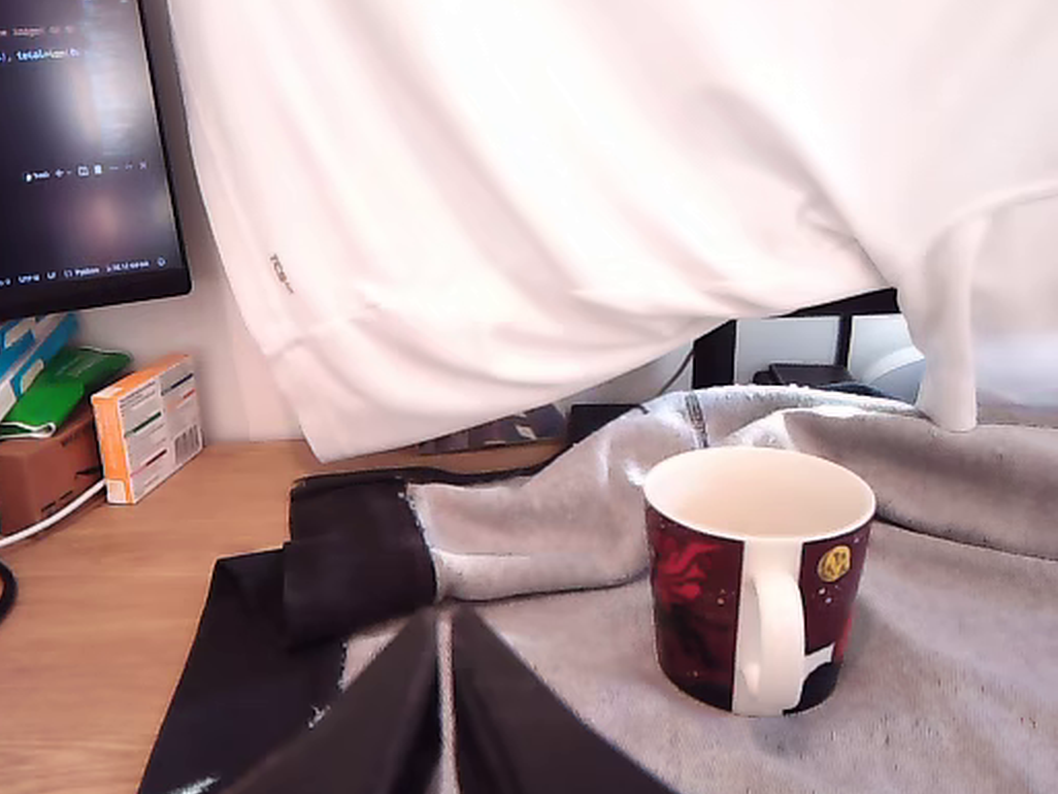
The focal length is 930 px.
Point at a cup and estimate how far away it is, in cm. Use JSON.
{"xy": [749, 632], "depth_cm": 33.2}
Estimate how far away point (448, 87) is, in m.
0.48
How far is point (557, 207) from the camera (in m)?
0.47
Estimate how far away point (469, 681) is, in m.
0.11
